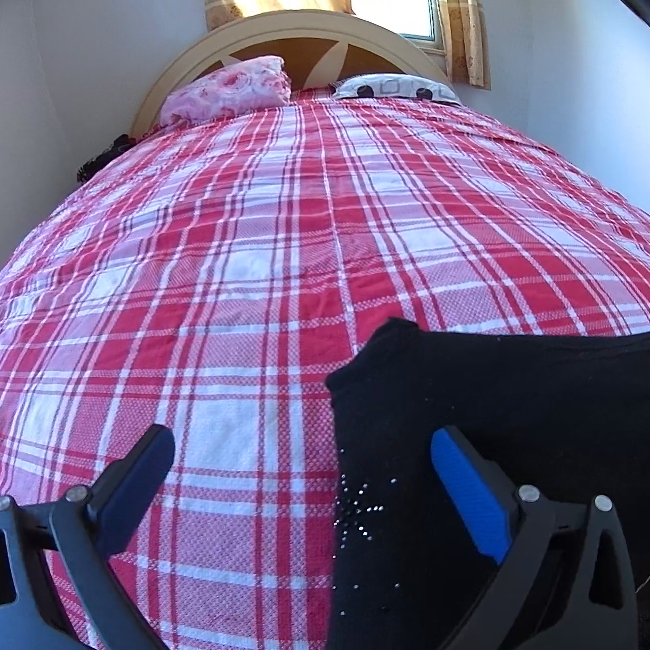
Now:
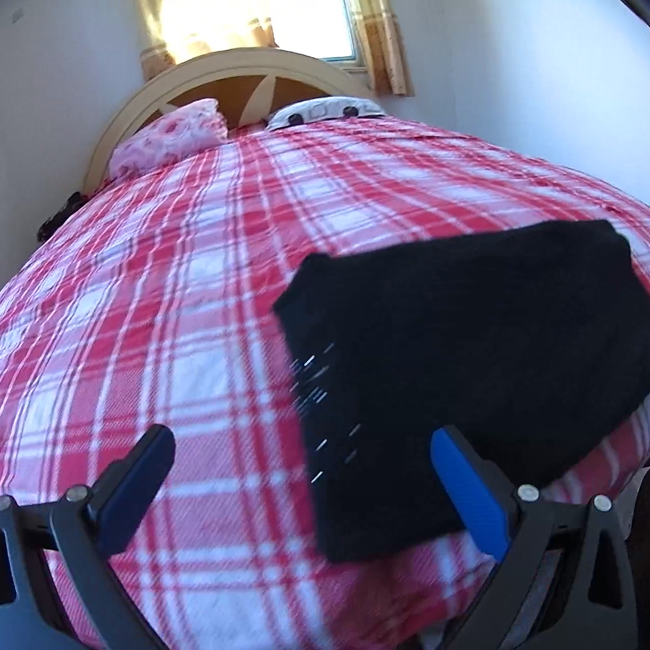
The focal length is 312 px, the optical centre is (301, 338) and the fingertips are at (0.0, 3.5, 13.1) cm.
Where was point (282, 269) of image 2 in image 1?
[342, 296]
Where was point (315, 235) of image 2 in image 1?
[386, 255]
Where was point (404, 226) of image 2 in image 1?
[494, 273]
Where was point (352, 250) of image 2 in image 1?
[433, 296]
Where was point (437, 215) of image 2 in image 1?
[531, 265]
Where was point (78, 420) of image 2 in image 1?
[80, 448]
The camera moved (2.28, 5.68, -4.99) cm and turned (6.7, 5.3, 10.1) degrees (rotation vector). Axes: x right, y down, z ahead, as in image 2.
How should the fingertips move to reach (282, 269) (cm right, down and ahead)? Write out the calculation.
In image 1: (342, 296)
Lens distortion: small
Corrected for the turn = (342, 296) rotated by (-6.7, -5.3, -10.1) degrees = (308, 329)
Disparity in y = 329 - 269 = 60 px
Pixels from centre = 329 - 338 = -9 px
Depth = (focal length × move down - pixels from centre × move ahead) / disparity = (312 × 5.68 - (-9) × (-4.99)) / 60 = (1772.16 - 44.91) / 60 = 1727.25 / 60 = 28.8 cm
Right of the camera = (x - centre x) × depth / focal length = (282 - 301) × 28.8 / 312 = -1.8 cm
Down from the camera = (y - centre y) × depth / focal length = (269 - 338) × 28.8 / 312 = -6.4 cm
Offset = (right, down, depth) - fingertips = (-1.8, -6.4, 28.8) - (0.0, 3.5, 13.1) = (-1.8, -9.9, 15.7) cm
Between the fingers? no
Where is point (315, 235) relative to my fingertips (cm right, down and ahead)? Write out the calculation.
In image 1: (386, 255)
Lens distortion: small
Corrected for the turn = (386, 255) rotated by (-6.7, -5.3, -10.1) degrees = (342, 284)
Disparity in y = 284 - 235 = 49 px
Pixels from centre = 284 - 338 = -54 px
Depth = (focal length × move down - pixels from centre × move ahead) / disparity = (312 × 5.68 - (-54) × (-4.99)) / 49 = (1772.16 - 269.46) / 49 = 1502.7 / 49 = 30.7 cm
Right of the camera ≈ 1.5 cm
Down from the camera ≈ -10.5 cm
Offset = (right, down, depth) - fingertips = (1.5, -10.5, 30.7) - (0.0, 3.5, 13.1) = (1.5, -14.0, 17.6) cm
Between the fingers? no
